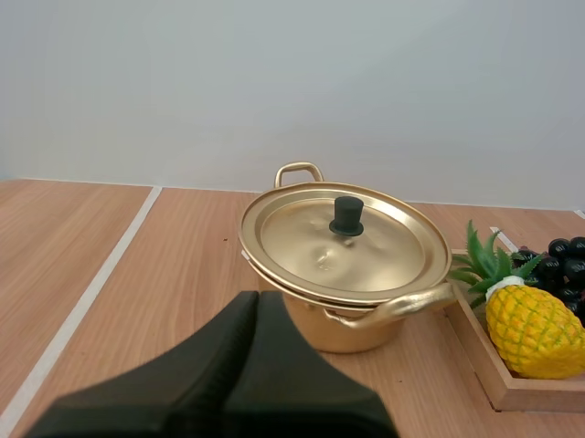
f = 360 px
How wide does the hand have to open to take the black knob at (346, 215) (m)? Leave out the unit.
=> 0.021
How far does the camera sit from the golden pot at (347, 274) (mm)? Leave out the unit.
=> 247
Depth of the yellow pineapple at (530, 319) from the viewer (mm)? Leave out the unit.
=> 239
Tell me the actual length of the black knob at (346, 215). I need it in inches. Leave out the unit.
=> 1.3
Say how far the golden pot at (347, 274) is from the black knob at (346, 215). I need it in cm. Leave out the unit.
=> 5.0
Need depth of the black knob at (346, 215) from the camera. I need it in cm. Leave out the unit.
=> 27.6
